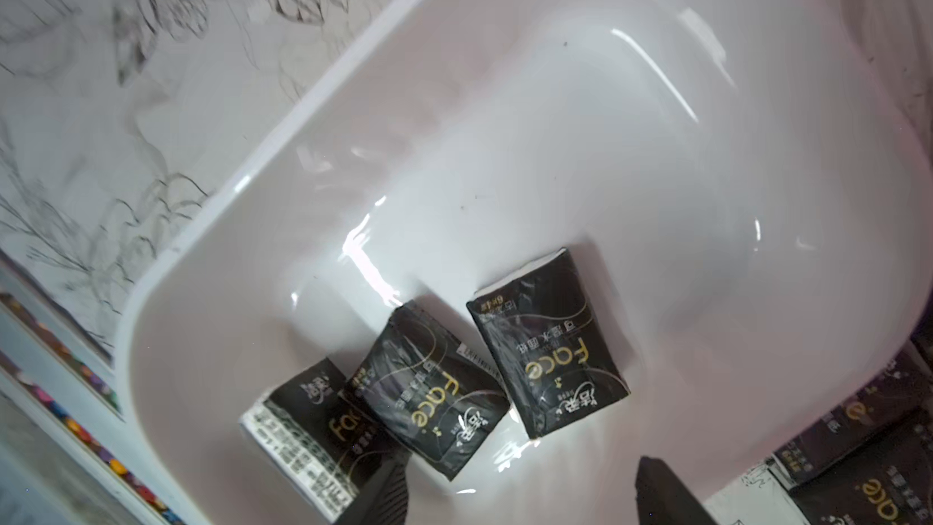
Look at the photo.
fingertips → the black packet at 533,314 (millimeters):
68
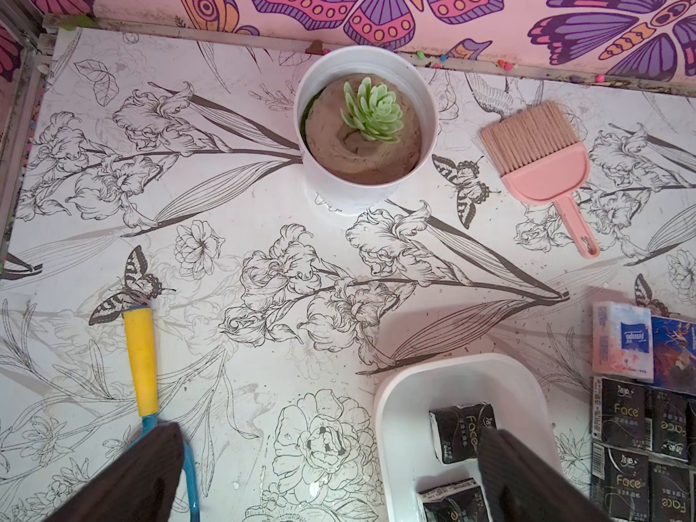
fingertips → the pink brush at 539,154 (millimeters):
446
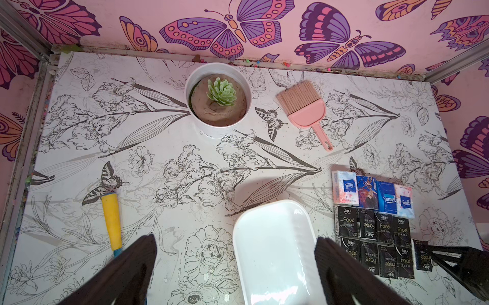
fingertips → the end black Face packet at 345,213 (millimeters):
413
